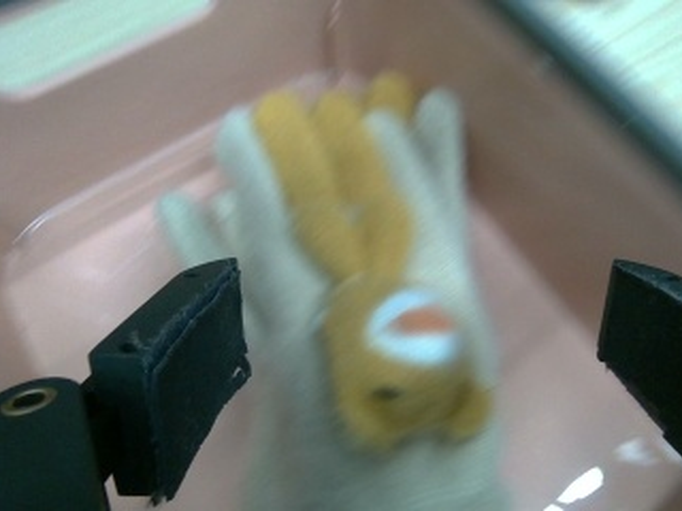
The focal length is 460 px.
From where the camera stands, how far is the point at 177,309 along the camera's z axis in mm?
73

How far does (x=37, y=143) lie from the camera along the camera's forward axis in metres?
0.179

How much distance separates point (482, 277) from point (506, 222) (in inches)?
0.98

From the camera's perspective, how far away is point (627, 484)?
0.156 meters

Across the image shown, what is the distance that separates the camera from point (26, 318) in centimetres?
19.1

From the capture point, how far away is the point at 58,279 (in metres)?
0.195

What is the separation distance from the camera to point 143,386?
63 millimetres

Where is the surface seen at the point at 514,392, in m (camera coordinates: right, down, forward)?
(0.066, 0.052, 0.170)

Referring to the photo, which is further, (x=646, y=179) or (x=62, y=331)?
(x=62, y=331)

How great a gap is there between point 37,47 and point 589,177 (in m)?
0.252

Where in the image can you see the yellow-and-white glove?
(356,309)

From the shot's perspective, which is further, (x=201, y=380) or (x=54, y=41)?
(x=54, y=41)

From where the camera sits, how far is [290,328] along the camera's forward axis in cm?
15.3

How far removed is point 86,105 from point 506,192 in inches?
6.31

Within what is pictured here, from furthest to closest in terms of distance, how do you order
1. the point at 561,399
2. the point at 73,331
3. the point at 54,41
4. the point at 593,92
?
the point at 54,41, the point at 73,331, the point at 561,399, the point at 593,92

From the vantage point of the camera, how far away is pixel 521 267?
18.6 centimetres

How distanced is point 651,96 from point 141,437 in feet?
0.828

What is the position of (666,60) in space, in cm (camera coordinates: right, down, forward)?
(16.4, -9.9, 21.9)
